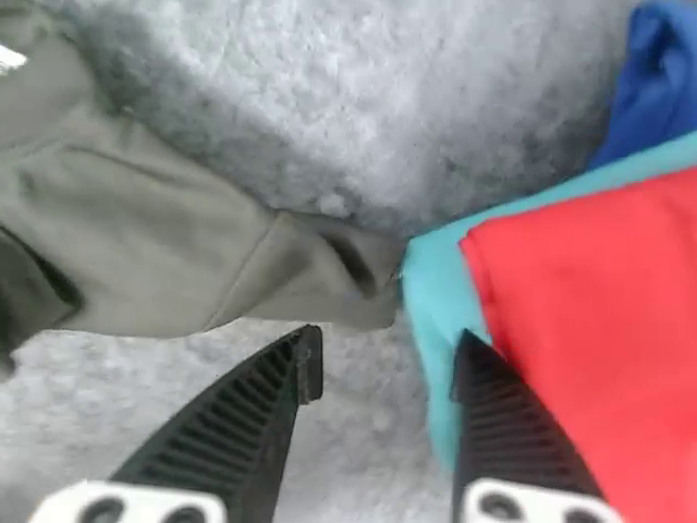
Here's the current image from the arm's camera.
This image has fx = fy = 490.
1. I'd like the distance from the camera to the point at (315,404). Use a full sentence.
From where the picture was taken, the point at (315,404) is about 19.2 centimetres away.
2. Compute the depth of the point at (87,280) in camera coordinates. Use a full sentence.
From the look of it, the point at (87,280) is 15.7 centimetres from the camera.
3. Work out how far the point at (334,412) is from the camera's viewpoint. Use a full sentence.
The z-distance from the camera to the point at (334,412) is 19.4 centimetres.
